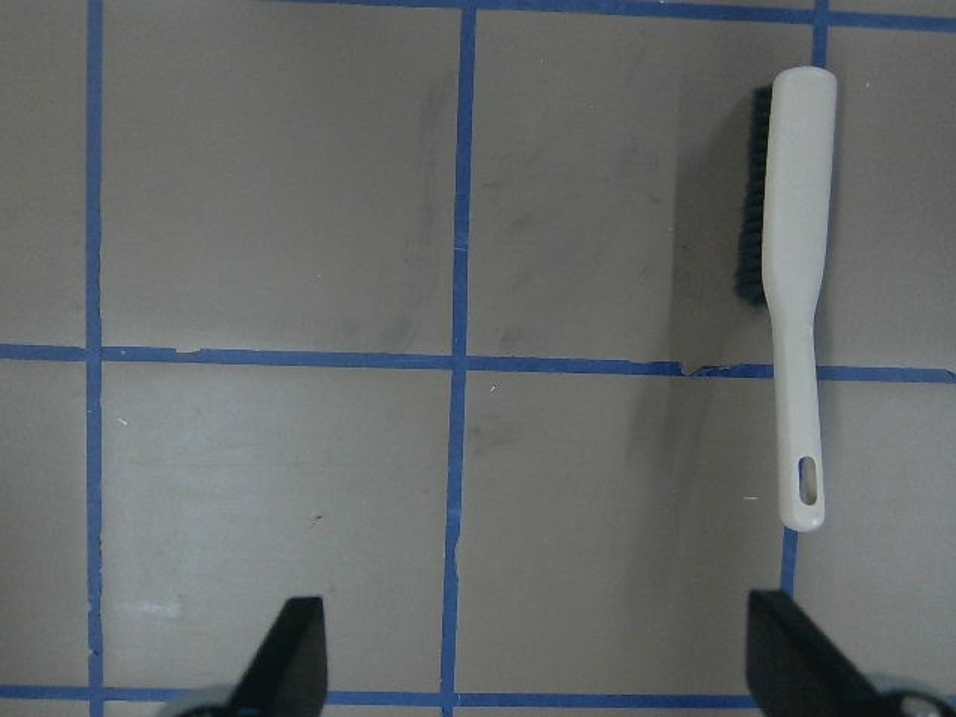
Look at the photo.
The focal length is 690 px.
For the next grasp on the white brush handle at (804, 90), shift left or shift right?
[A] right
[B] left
[A] right
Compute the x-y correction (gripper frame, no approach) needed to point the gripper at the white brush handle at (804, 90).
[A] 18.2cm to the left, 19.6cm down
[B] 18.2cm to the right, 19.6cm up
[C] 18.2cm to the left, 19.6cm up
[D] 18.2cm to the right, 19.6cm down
[B] 18.2cm to the right, 19.6cm up
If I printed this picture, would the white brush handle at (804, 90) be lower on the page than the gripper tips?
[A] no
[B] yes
[A] no
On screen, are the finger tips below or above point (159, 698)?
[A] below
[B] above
[B] above
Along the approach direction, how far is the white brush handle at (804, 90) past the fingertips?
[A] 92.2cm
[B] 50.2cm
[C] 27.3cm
[C] 27.3cm
